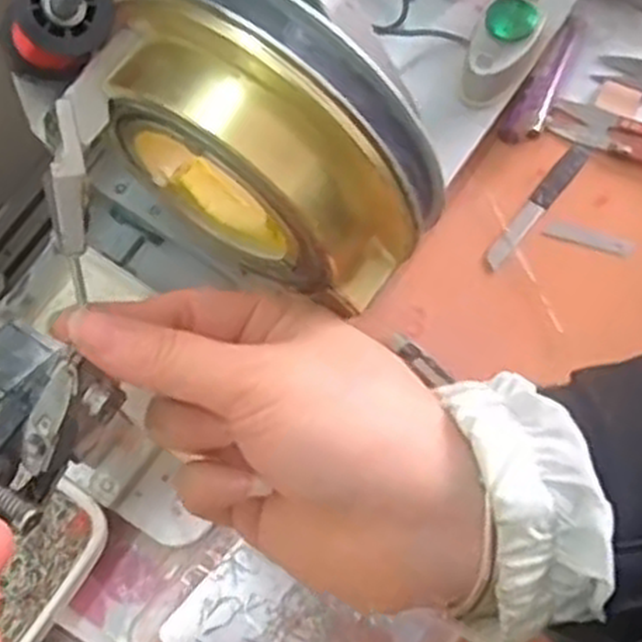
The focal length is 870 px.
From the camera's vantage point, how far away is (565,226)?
42.7cm

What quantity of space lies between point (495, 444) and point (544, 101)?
0.246 metres

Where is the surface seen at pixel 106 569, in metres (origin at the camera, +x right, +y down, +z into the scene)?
(-0.096, 0.110, 0.382)

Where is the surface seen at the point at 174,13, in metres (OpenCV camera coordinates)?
(-0.039, -0.083, 0.233)

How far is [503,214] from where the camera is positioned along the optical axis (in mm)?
431

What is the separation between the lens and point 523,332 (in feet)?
1.352

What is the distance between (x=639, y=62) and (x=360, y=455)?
317mm

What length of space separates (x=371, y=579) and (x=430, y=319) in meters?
0.182

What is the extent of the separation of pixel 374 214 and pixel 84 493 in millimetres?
184

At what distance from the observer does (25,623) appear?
0.359 m

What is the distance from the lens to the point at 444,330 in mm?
413

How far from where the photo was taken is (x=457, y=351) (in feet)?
1.344

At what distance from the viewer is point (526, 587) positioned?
236 millimetres

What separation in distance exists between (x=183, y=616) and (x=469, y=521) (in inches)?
7.10

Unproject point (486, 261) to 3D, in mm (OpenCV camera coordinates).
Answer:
(79, -28, 423)

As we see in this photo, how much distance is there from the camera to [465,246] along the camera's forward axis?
1.399 feet

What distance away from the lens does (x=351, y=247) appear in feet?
0.899
